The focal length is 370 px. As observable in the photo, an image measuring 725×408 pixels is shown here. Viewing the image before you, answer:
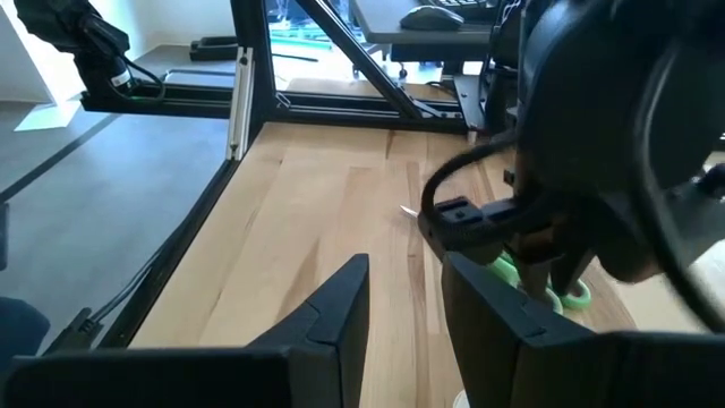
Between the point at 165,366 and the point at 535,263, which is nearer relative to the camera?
the point at 165,366

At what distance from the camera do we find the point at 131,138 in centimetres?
202.8

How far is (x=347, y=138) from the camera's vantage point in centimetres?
51.9

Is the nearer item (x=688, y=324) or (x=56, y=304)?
(x=688, y=324)

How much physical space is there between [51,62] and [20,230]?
1331 mm

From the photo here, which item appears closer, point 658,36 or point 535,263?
point 658,36

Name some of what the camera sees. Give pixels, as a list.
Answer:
- scissors (557, 302)

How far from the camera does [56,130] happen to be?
80.73 inches

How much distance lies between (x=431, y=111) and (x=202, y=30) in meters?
3.22

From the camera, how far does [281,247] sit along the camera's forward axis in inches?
13.91

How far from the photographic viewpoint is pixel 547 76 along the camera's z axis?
12.5 cm

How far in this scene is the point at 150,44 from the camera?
308.3cm

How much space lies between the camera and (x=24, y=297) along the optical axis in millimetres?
1211

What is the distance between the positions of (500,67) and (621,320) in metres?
0.34

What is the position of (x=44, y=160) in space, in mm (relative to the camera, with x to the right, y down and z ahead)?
(-1635, -225, 1822)

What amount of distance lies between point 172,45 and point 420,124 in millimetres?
3453

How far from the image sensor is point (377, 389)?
253 millimetres

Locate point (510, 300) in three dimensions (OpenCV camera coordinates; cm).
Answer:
(2.8, 1.9, 7.2)
